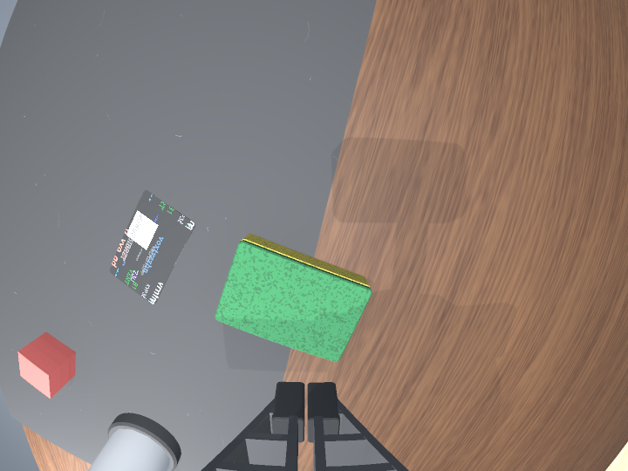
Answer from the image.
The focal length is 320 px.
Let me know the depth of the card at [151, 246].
0.241m
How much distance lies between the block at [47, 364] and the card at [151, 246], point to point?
0.180m
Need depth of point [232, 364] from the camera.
0.263m
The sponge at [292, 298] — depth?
0.218m
